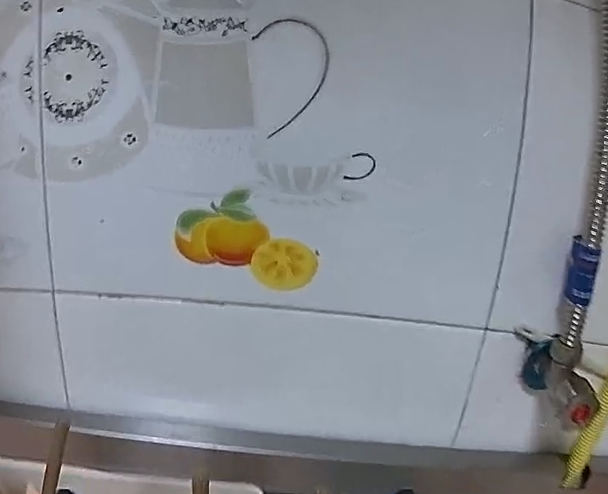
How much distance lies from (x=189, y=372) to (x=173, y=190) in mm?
142

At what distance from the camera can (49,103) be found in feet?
1.077

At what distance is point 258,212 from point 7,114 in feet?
0.647

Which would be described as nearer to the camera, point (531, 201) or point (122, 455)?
point (531, 201)

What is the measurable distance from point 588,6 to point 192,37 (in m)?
0.272

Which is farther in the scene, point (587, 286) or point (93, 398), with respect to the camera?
point (93, 398)

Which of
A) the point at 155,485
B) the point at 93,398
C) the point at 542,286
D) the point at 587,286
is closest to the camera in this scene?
the point at 155,485

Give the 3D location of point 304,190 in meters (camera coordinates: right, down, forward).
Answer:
(0.001, -0.037, 0.347)

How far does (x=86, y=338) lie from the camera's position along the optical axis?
38.0 centimetres

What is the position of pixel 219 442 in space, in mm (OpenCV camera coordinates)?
(-65, 152, 386)

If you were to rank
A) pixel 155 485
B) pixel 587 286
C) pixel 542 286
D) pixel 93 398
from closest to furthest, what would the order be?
pixel 155 485, pixel 587 286, pixel 542 286, pixel 93 398

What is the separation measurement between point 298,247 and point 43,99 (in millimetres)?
208

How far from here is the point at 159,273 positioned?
36.4cm

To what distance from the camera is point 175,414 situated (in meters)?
0.398

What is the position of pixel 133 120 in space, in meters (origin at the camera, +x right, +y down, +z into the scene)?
(-0.110, -0.089, 0.334)

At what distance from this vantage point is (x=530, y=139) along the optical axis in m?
0.332

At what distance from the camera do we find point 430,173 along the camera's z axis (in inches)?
13.48

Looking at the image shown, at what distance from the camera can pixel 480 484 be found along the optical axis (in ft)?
1.267

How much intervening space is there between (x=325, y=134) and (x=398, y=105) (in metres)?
0.052

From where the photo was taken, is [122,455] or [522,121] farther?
[122,455]

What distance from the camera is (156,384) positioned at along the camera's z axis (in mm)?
391

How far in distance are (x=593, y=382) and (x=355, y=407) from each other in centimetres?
20.8

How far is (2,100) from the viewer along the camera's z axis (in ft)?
1.068
